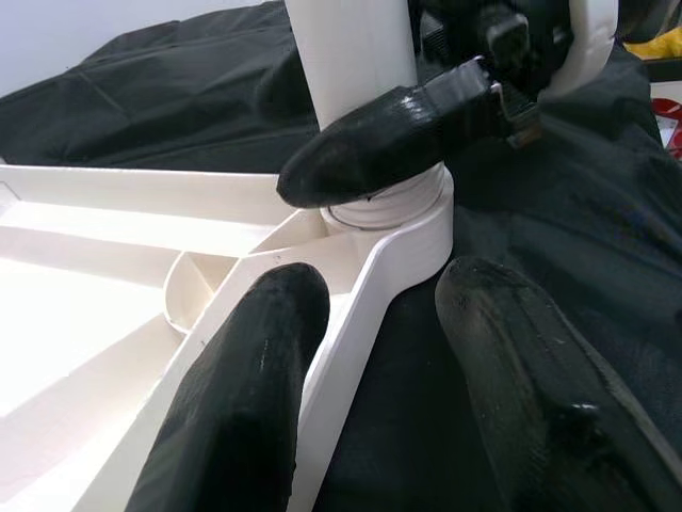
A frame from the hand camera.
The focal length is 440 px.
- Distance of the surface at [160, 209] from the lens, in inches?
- Somewhere near 10.2 in.
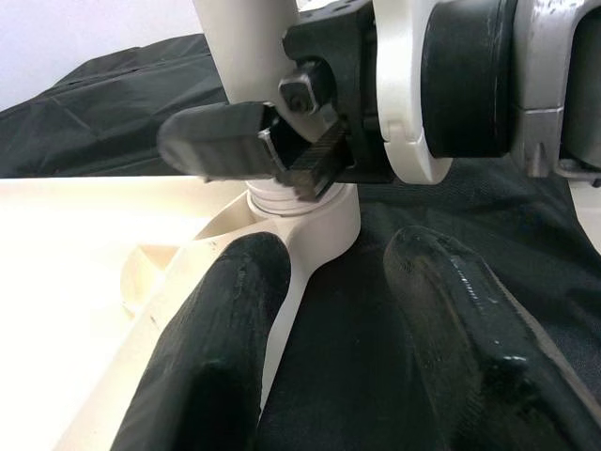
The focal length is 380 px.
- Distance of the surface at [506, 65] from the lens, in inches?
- Somewhere near 3.7 in.
